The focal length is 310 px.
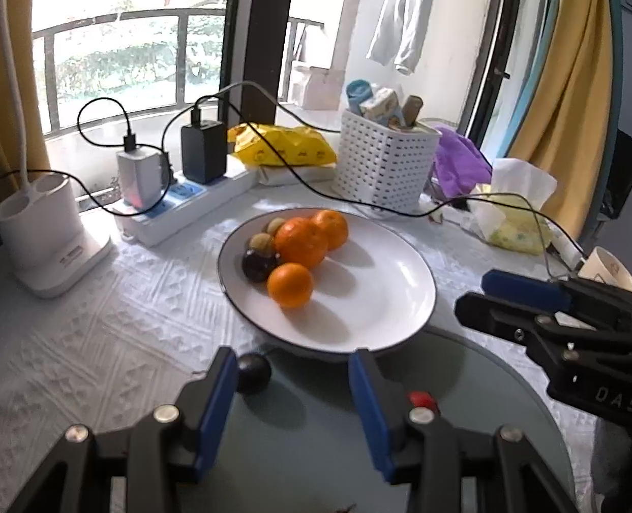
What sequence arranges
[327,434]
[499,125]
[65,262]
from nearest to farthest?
[327,434], [65,262], [499,125]

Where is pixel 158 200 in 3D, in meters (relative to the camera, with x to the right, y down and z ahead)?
(-0.152, -0.057, 0.275)

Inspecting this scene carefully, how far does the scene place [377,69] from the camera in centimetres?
181.1

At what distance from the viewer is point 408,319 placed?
0.748 feet

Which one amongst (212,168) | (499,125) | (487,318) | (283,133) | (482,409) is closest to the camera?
(487,318)

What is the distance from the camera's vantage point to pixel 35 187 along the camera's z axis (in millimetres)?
203

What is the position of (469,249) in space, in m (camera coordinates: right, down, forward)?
(0.195, -0.011, 0.362)

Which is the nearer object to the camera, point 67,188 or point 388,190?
point 67,188

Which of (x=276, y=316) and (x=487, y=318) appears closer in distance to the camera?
(x=487, y=318)

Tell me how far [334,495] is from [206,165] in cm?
32.1

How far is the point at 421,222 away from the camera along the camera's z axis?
391mm

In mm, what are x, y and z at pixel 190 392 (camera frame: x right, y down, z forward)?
(-38, 41, 83)

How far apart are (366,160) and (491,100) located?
818 millimetres

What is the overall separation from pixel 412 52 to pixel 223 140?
1225 millimetres

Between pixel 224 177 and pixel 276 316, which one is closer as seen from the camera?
pixel 276 316

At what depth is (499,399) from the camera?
0.650ft

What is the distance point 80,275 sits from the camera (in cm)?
21.9

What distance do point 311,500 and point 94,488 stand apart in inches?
4.99

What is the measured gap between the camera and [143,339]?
0.194 m

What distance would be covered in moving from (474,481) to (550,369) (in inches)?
4.69

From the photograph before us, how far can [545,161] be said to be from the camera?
0.810 metres

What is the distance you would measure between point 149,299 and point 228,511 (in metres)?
0.170

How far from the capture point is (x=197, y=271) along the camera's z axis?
0.258 meters
